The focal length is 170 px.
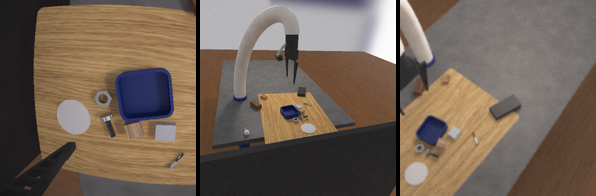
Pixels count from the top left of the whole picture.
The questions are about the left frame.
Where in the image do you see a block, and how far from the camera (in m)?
(134, 129), 0.337 m

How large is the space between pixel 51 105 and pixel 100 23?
0.218 metres

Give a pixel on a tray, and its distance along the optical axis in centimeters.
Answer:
(145, 94), 34.2 centimeters

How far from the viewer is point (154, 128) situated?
357mm

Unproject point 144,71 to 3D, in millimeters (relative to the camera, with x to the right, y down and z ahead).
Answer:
(84, -49, 304)

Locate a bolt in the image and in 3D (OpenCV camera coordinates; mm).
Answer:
(109,124), at (24, 57, 364)

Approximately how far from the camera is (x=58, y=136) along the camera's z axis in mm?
434

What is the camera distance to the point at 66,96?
1.304ft

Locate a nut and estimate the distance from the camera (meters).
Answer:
(100, 100), 0.367 meters

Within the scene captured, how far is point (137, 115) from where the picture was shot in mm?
347

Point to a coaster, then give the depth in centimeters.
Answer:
[74,116], 40.0 centimeters

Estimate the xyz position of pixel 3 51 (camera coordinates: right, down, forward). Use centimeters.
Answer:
(-36.1, -16.1, 57.5)

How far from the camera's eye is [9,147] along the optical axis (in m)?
0.630

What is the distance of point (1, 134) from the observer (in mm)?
593

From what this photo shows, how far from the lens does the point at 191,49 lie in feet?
0.968

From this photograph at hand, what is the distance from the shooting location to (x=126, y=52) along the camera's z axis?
1.099 feet
